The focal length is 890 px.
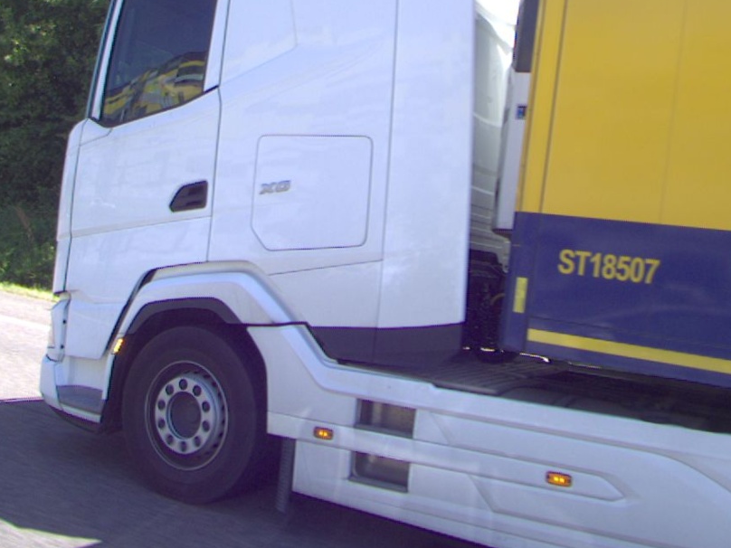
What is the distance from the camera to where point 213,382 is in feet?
16.3

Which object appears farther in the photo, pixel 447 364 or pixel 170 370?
pixel 170 370

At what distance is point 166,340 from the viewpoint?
519 centimetres

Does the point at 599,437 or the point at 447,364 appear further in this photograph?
the point at 447,364

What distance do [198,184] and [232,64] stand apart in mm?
690

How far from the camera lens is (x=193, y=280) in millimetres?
5097

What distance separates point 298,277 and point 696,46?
7.21 feet

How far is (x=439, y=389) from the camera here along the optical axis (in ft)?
14.1

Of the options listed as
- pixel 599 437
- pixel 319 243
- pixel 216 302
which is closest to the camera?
pixel 599 437

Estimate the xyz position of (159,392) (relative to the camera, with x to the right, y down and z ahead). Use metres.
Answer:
(-1.21, 0.67, 5.22)

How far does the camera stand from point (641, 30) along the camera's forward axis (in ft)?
12.9

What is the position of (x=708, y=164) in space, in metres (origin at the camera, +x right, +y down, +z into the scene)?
(1.41, -0.44, 3.75)

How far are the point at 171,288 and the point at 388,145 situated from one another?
5.32 feet

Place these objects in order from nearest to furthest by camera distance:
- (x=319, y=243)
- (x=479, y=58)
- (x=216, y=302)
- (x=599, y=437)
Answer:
(x=599, y=437) → (x=479, y=58) → (x=319, y=243) → (x=216, y=302)

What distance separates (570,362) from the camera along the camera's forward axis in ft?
13.2

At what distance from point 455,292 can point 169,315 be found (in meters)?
1.80

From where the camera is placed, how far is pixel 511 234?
13.8 ft

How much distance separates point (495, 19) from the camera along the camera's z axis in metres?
4.26

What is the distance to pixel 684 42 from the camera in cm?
403

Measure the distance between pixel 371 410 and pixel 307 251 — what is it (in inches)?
35.0

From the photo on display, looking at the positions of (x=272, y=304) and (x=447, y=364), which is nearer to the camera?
(x=447, y=364)

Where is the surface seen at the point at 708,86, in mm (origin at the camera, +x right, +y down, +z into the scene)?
(1443, -760, 3815)

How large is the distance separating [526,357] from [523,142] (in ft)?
3.14
